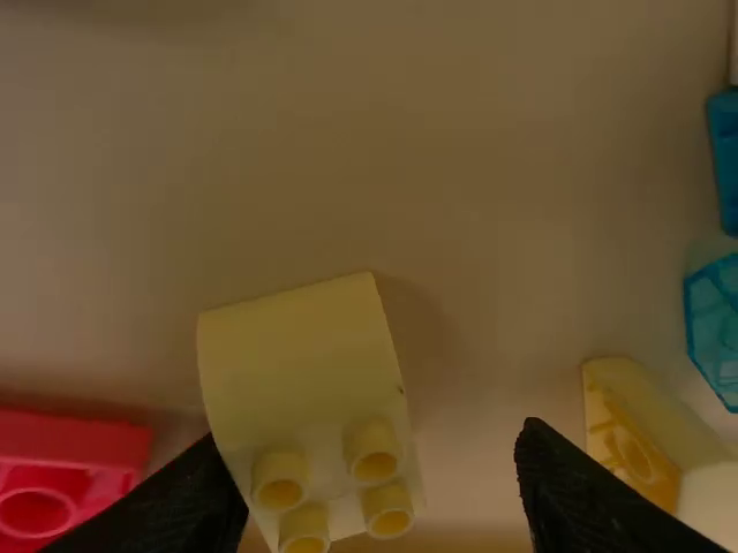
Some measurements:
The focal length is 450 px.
> on the wrist cam picture how far up or down is the pale yellow sloped block at (302, 381) from where the fingers aim
Tell me briefly.
Roughly 27 millimetres up.
> Looking down from my wrist, is the pale yellow sloped block at (302, 381) off to my left? Write 1 for yes and 0 for no.
1
> If I wanted my jaws lined up with the red block at (69, 467), how far would I slide sideways? Tell me briefly.
About 54 millimetres left.
